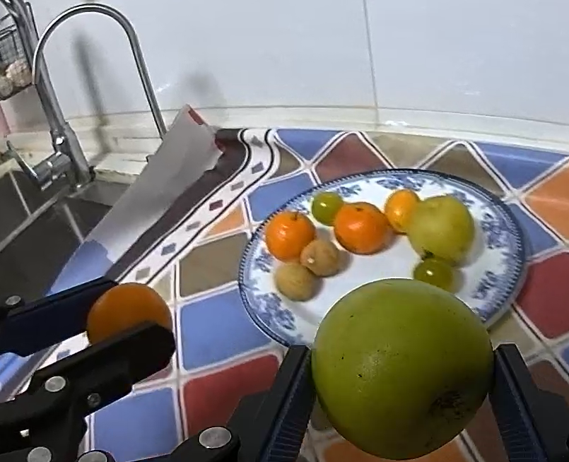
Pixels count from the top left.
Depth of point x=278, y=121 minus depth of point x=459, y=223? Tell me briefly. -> With point x=459, y=223 set to zero depth, point x=278, y=121 sits at 0.209 m.
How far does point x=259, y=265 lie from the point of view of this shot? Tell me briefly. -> Point x=259, y=265 sits 0.343 m from the camera.
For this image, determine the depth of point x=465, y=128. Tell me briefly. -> The estimated depth of point x=465, y=128 from the camera is 0.378 m.
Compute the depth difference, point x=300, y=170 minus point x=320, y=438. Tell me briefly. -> Behind point x=320, y=438, at a greater camera distance, sits point x=300, y=170, by 0.248 m.
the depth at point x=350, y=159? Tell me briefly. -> Point x=350, y=159 lies at roughly 0.431 m from the camera.
